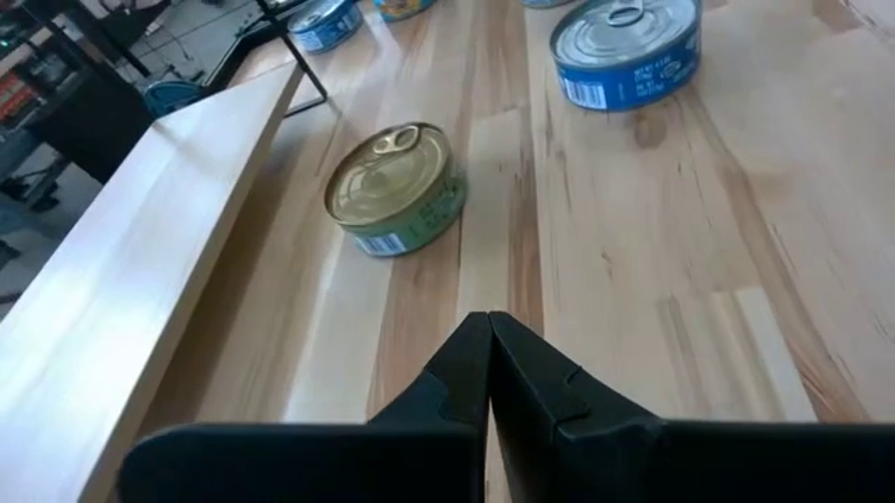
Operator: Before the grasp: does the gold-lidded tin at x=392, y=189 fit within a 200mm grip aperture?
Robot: yes
